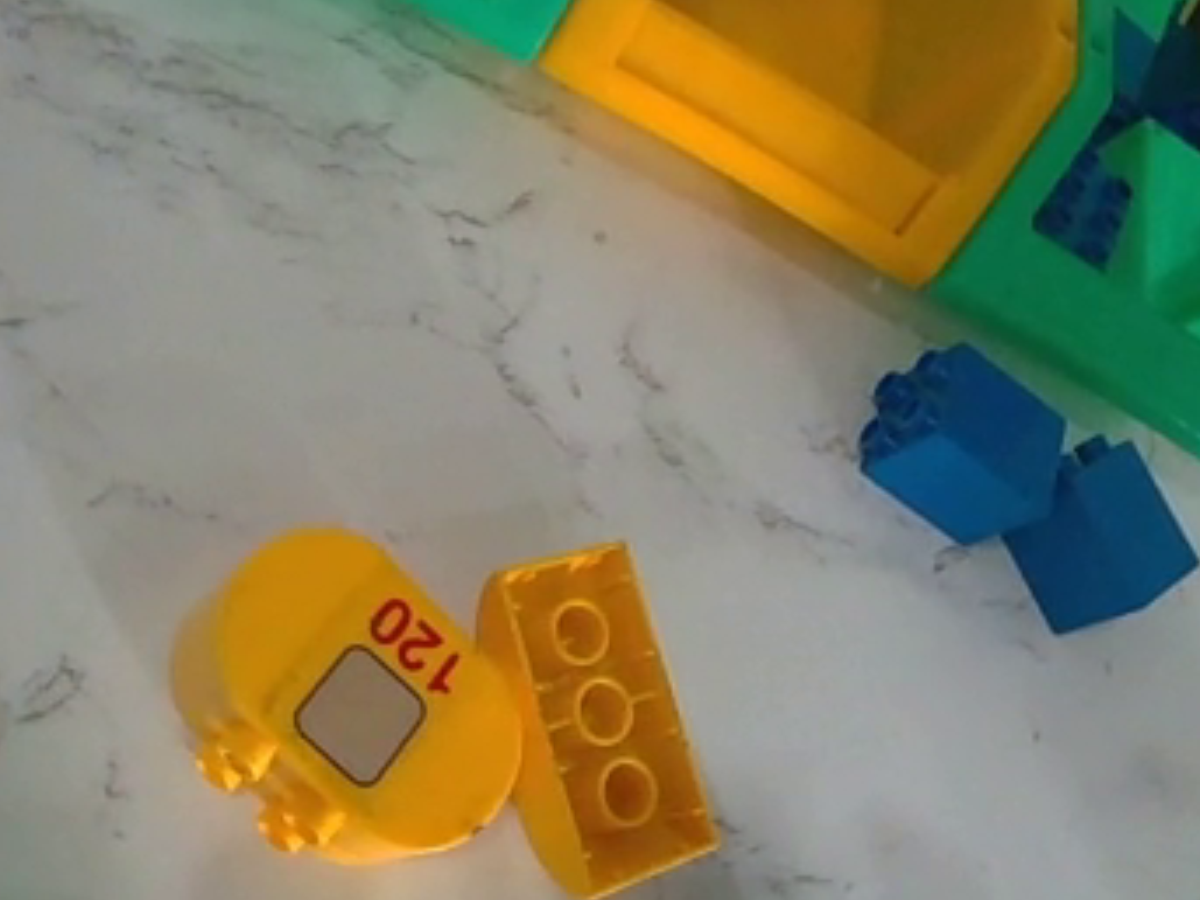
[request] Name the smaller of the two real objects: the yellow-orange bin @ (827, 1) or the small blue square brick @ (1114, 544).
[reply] the small blue square brick
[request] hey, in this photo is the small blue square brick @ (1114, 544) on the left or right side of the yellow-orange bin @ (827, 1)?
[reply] right
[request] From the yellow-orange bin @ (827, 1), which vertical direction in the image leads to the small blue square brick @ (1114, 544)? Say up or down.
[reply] down
